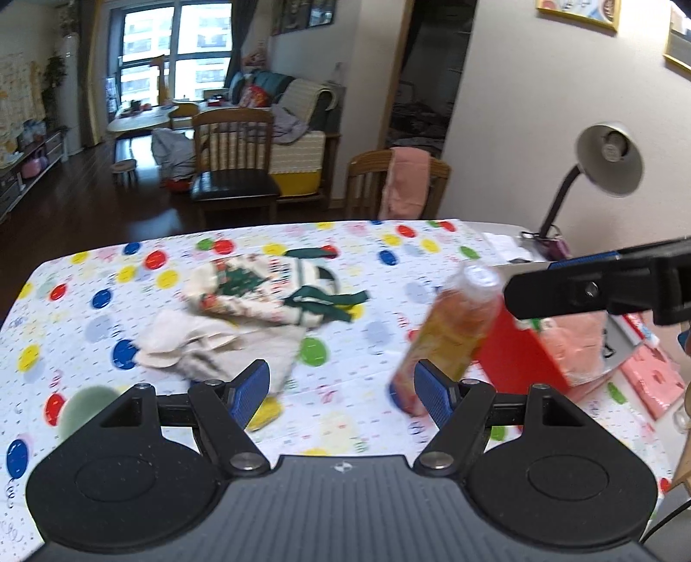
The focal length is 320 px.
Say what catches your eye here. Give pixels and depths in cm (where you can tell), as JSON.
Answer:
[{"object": "desk lamp", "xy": [605, 169], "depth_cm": 41.9}, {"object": "beige cloth", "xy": [207, 341]}, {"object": "pink bath pouf", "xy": [569, 341], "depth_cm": 33.6}, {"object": "red-walled box", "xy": [526, 359], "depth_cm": 33.4}, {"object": "orange drink bottle", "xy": [449, 337], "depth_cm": 27.6}]

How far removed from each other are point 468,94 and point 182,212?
6.371 feet

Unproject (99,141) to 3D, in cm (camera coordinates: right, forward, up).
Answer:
(-337.6, 320.1, 204.7)

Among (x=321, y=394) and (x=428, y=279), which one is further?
(x=428, y=279)

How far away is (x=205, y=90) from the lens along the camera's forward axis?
359.3 cm

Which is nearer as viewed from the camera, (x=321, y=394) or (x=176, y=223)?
(x=321, y=394)

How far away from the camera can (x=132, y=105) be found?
2.754 metres

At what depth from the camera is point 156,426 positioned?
0.066 metres

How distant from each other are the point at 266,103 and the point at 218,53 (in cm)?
207.0

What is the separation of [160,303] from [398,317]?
35.5 cm

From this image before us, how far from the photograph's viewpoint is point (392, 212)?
1.186 meters

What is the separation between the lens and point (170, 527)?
37mm

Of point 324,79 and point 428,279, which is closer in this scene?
point 428,279

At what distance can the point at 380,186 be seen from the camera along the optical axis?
3.872 feet

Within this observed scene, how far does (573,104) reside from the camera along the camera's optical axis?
626 mm

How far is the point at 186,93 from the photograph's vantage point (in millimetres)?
3578

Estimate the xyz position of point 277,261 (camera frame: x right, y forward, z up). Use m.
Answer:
(-0.096, 0.473, 0.040)

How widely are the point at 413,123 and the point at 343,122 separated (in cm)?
169.7
